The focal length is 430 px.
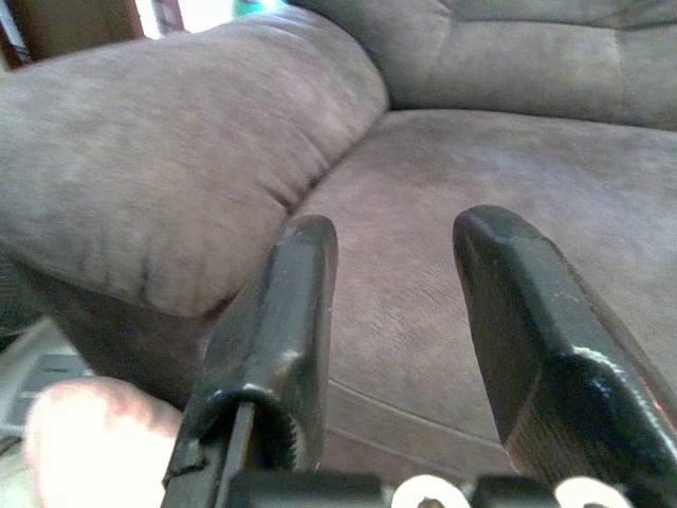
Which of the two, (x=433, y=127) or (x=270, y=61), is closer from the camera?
(x=270, y=61)

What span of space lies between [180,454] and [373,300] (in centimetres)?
27.5

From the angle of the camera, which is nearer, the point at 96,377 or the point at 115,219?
the point at 115,219

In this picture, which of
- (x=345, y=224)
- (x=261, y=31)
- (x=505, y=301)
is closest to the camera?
(x=505, y=301)

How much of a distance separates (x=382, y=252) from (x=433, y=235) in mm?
46

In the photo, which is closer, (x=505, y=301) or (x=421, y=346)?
(x=505, y=301)

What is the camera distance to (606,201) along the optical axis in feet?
1.255

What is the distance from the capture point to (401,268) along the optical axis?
342 mm

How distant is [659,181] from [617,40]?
0.278 meters

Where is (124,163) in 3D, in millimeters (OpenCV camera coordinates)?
(-147, -54, 291)

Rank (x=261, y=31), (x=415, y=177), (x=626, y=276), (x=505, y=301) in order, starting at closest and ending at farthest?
(x=505, y=301), (x=626, y=276), (x=415, y=177), (x=261, y=31)

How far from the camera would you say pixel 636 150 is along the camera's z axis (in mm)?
477

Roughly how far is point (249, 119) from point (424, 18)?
379mm

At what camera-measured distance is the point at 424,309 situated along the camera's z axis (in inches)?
12.52

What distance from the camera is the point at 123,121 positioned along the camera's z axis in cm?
31.0

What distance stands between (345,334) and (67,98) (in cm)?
27.0

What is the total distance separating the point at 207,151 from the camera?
0.331m

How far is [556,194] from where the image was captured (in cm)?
39.3

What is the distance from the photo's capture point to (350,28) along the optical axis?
64.8 centimetres

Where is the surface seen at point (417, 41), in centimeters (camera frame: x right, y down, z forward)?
(11.5, -29.5, 62.6)

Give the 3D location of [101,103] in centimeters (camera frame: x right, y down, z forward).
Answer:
(-17.8, -10.4, 31.8)

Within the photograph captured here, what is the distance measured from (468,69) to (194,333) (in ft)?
1.718

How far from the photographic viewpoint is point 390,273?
1.117 feet
